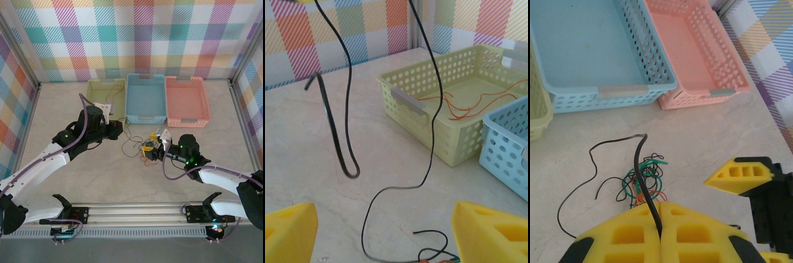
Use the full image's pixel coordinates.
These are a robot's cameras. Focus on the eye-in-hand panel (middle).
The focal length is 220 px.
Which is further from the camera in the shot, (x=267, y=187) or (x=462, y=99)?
(x=462, y=99)

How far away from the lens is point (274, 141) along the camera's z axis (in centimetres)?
38.9

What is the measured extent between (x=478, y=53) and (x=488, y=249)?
53.0 centimetres

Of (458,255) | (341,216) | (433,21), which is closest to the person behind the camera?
(458,255)

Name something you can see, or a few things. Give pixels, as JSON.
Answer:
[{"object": "yellow-green basket", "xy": [427, 104]}, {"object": "black cable", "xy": [433, 137]}]

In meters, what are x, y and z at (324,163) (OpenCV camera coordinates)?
(-0.117, 0.053, 0.338)

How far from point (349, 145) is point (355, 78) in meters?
0.30

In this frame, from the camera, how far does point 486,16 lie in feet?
1.90

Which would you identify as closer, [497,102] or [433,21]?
[497,102]

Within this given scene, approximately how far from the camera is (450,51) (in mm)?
722

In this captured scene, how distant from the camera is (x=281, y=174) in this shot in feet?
1.06

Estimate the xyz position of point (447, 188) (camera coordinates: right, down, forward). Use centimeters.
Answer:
(6.9, 7.7, 29.5)

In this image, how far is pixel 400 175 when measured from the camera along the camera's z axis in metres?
0.32

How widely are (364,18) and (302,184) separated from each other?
58.9 centimetres

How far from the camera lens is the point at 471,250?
77 millimetres

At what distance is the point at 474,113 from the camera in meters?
0.43

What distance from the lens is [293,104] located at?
499mm

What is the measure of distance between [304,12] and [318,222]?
1.893ft
